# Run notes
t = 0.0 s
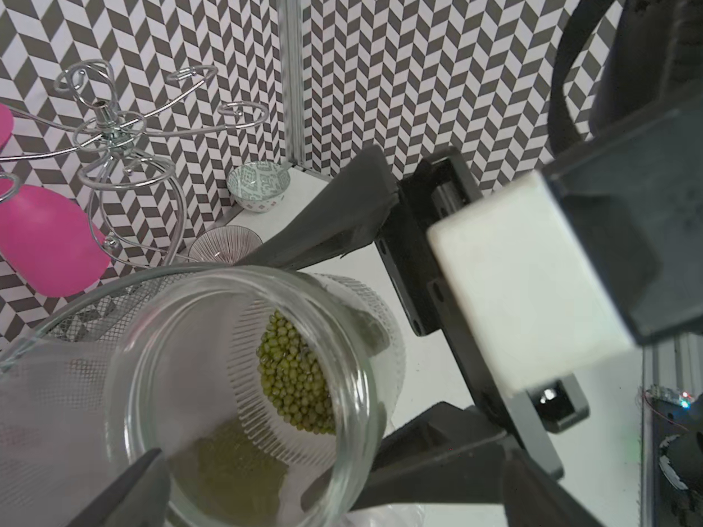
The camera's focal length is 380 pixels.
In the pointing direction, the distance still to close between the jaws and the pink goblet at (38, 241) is 238 mm.
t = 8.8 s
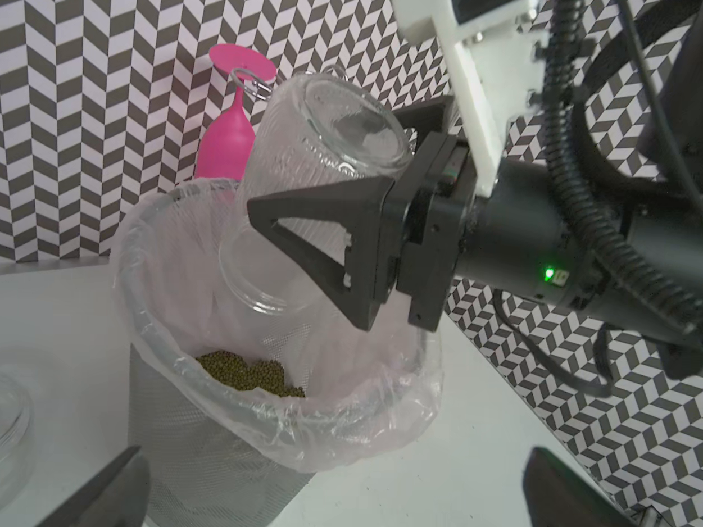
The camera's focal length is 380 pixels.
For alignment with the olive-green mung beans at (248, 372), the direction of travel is left.
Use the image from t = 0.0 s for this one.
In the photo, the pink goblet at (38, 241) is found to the left of the gripper.
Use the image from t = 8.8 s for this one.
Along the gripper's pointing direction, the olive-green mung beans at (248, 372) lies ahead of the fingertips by 263 mm.
